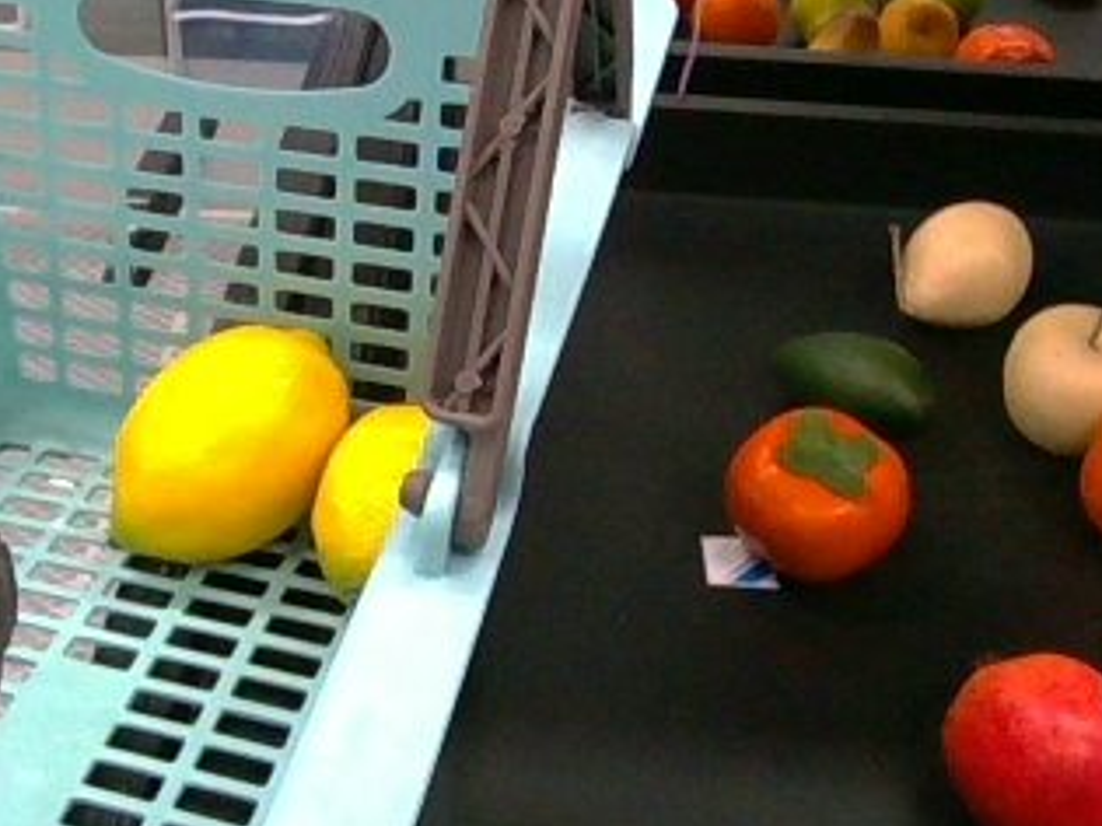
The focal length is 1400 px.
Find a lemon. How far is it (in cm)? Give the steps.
Position in the image: (225, 439)
Opposite edges: (230, 330), (230, 554)
Span in the image = 554 − 330 = 224 px
Physical span ≈ 7.2 cm
Depth = focal length × physical span / span in the image = 1400 × 7.2 / 224 = 45.0 cm
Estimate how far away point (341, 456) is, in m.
0.438
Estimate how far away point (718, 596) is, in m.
0.686
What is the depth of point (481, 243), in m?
0.203
